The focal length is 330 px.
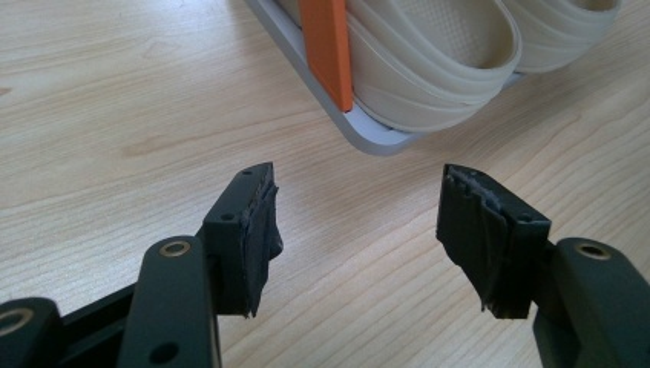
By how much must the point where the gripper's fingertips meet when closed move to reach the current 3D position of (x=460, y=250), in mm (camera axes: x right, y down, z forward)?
(28, 17, -19)

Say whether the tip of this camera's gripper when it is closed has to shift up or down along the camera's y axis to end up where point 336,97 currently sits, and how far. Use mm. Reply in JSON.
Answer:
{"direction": "up", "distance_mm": 51}

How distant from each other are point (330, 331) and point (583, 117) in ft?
0.853

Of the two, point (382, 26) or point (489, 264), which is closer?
point (489, 264)

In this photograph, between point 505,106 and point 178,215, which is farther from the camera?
point 505,106

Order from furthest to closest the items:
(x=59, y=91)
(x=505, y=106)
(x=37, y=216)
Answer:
(x=505, y=106)
(x=59, y=91)
(x=37, y=216)

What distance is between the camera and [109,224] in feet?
0.482

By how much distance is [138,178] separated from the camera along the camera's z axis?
0.158 m

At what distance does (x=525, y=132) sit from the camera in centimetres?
23.8

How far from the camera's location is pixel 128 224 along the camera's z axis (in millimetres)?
149

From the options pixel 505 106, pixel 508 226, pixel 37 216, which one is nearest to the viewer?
pixel 508 226

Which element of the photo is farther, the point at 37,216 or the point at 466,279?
the point at 466,279

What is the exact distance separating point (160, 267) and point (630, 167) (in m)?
0.325

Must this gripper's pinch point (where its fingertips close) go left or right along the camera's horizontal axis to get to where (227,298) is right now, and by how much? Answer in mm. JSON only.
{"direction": "left", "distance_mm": 32}

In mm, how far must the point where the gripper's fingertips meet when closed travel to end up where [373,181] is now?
80

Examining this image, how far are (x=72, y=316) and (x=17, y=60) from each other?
17.7 cm

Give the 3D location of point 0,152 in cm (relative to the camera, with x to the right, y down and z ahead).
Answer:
(-14.5, -1.4, 14.8)

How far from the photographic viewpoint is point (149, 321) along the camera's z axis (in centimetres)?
5.1

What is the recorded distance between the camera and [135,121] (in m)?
0.170

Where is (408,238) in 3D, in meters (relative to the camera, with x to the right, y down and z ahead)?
(0.045, 0.029, 0.180)

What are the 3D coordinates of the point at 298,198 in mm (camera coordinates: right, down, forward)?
(-14, 7, 174)

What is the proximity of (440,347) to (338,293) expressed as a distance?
0.186 ft

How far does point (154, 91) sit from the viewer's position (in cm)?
17.9

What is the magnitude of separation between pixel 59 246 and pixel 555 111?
325 millimetres

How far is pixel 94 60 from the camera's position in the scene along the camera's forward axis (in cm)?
17.8

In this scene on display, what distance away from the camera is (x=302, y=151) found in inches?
7.34

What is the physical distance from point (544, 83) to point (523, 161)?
0.296 ft
